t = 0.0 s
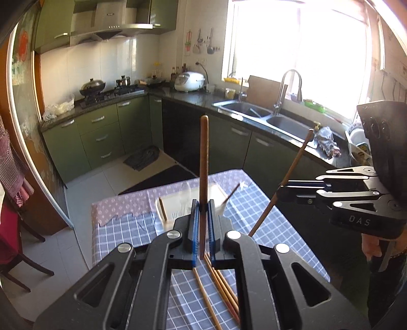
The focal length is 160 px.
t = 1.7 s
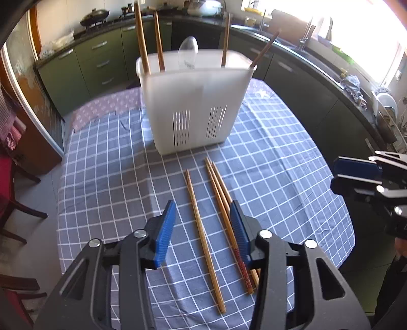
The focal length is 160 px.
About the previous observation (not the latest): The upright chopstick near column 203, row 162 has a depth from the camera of 4in.
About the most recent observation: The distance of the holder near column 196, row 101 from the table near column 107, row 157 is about 8in.
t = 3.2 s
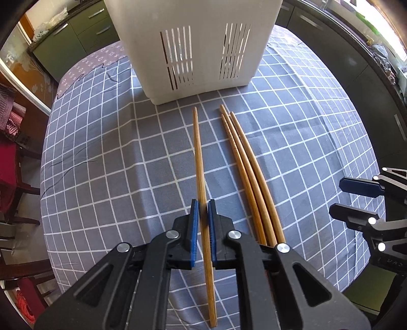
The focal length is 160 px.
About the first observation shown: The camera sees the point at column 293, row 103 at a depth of 44in.
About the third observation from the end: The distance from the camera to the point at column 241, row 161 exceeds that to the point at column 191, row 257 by 40in.
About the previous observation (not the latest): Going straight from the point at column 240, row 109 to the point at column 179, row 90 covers 9in.
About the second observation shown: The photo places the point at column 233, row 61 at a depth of 8in.
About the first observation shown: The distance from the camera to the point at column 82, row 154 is 53in.
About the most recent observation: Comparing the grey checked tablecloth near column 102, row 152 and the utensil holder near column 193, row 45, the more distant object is the grey checked tablecloth.
